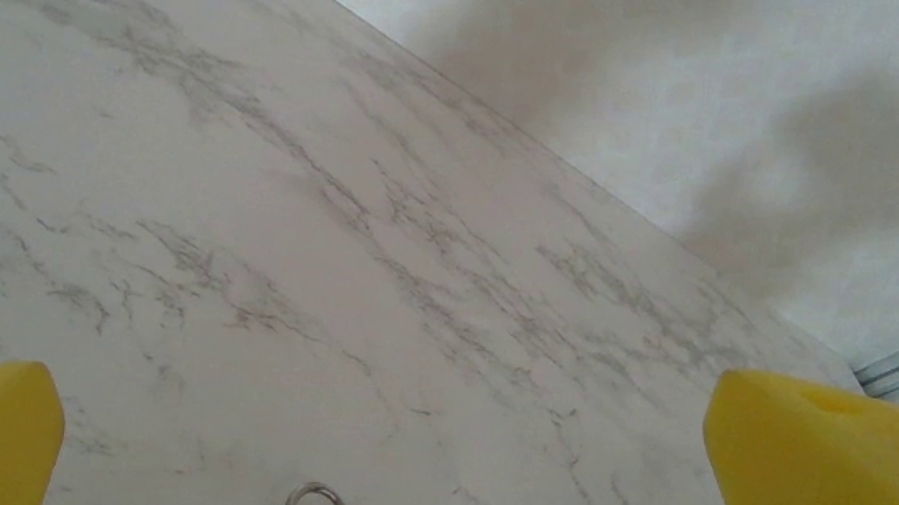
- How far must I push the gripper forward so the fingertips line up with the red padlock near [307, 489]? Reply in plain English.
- The gripper's remaining advance to be level with the red padlock near [307, 489] is 10.0 centimeters.
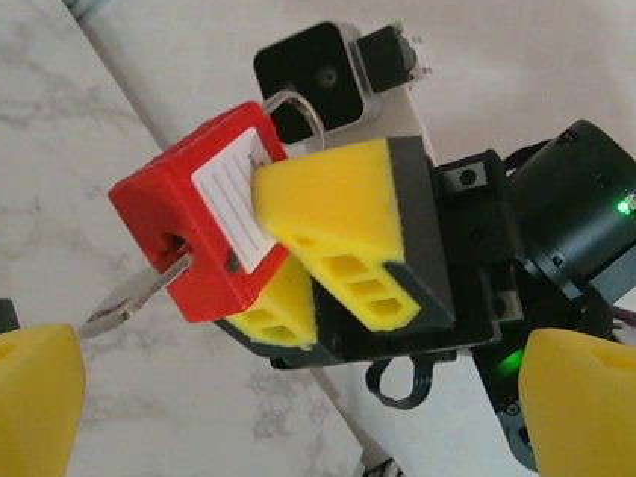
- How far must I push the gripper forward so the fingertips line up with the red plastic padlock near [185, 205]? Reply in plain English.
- The gripper's remaining advance to be level with the red plastic padlock near [185, 205] is 3.7 centimeters.
